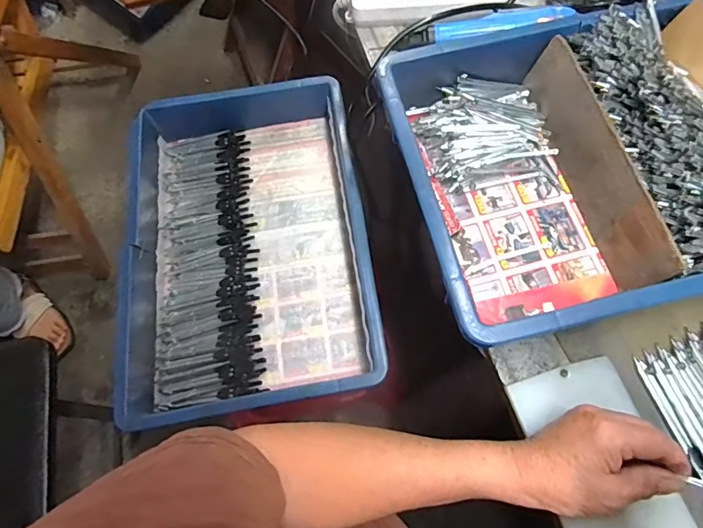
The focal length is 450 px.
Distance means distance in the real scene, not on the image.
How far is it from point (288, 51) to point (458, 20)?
640 millimetres

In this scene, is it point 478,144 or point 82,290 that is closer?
point 478,144

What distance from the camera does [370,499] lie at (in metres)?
0.32

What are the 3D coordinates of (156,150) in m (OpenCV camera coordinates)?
(-0.278, -0.165, 0.665)

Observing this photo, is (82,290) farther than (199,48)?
No

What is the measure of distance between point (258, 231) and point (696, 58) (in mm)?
537

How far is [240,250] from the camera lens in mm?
615

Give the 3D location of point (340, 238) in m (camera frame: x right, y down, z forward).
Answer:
(-0.013, -0.036, 0.622)

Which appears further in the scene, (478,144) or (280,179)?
(280,179)

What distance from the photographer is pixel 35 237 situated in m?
1.06

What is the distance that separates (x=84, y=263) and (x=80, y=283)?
2.29 inches

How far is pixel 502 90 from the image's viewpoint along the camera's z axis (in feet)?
1.53

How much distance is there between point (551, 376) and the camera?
381 mm

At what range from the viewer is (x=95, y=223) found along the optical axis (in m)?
1.23

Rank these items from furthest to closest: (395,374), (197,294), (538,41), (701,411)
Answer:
1. (395,374)
2. (197,294)
3. (538,41)
4. (701,411)

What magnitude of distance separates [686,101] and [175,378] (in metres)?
0.58

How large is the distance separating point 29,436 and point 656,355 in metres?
0.62

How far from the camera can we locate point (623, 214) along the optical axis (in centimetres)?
38.4

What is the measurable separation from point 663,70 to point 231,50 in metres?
1.22

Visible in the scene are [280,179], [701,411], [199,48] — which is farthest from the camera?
[199,48]

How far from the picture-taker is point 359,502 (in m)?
0.32

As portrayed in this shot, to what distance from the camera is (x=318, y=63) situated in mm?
1040

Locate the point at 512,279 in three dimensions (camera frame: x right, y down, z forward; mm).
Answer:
(150, 13, 413)
